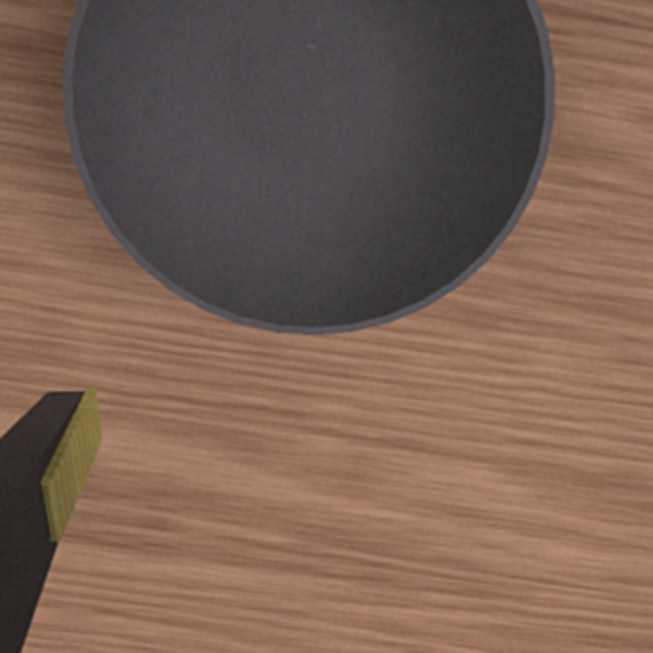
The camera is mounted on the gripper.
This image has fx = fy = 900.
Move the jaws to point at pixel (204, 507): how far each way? Left: 2.6 in, then down: 7.2 in.
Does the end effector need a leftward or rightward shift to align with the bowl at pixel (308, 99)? Left.
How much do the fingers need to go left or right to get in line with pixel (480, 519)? Right: 2.3 in.
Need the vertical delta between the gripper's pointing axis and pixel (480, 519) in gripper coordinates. Down: 7.6 in.
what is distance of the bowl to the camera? 12.7 in.
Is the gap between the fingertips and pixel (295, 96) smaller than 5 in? No.
